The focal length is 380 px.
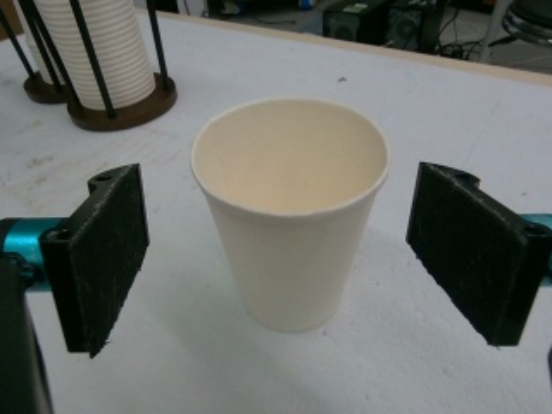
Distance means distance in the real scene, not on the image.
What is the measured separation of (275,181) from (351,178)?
0.126 ft

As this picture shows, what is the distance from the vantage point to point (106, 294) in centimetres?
7.9

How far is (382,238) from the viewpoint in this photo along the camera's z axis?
226mm

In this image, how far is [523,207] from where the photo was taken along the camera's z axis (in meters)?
0.239

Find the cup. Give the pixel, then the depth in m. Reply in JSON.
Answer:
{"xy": [294, 233], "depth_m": 0.121}

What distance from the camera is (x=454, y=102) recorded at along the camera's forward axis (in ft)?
1.110

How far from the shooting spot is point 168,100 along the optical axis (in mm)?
353

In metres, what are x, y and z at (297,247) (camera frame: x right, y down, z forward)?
(0.007, 0.014, 0.127)

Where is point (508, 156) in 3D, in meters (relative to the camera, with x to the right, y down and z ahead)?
(0.165, -0.036, 0.279)

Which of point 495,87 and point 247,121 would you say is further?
point 495,87

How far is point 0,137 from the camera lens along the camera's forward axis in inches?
13.26

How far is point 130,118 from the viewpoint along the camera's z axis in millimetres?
328

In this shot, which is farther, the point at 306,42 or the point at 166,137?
the point at 306,42

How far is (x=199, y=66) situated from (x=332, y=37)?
1.319m

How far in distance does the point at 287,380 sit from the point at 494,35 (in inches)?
69.31

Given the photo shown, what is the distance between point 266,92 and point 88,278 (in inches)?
12.84

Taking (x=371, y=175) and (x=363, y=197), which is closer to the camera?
(x=363, y=197)

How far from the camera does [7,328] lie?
0.051 metres
